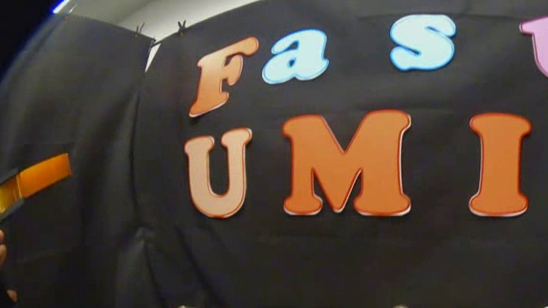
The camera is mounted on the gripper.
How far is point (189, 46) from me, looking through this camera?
1.199 metres.
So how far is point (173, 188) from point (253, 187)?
0.338 metres.
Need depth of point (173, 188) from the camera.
1.054 metres.
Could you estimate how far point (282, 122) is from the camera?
0.896 metres.
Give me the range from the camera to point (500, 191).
0.612 metres.
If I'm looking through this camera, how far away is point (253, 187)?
0.909 metres.
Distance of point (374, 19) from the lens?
0.829 metres.
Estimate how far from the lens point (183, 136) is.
1.072 metres.
